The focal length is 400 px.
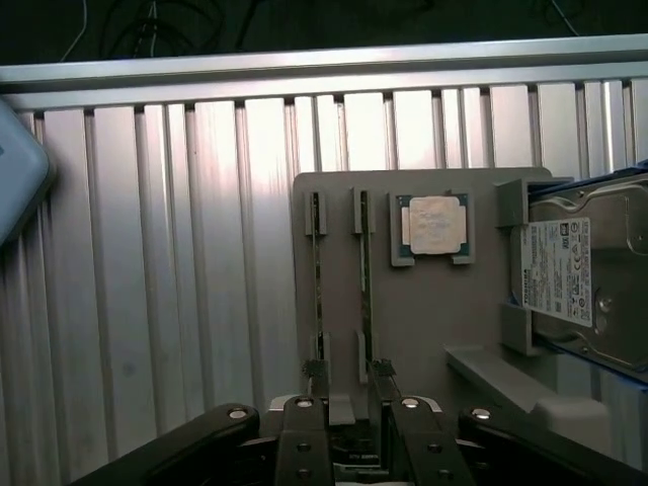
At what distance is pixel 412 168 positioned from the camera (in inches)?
12.60

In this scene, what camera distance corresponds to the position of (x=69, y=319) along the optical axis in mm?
315

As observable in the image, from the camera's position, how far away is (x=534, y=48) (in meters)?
0.32

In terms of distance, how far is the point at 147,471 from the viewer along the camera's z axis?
0.254ft

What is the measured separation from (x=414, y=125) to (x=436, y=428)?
0.27 metres

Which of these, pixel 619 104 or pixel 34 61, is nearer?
pixel 619 104

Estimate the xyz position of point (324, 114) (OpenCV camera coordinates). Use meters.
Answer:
(0.001, -0.107, 0.321)

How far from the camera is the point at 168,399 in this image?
318 mm

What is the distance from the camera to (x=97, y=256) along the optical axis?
31.6cm

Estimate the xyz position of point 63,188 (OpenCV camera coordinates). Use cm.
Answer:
(-20.7, -4.7, 31.5)

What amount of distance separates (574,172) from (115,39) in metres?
1.25

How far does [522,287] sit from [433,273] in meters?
0.06

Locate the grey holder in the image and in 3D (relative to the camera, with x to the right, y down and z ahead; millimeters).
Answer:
(425, 315), at (81, 53, 313)

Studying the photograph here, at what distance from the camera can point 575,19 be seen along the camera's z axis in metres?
1.15

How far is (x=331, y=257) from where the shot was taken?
312 millimetres

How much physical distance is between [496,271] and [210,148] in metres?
0.25
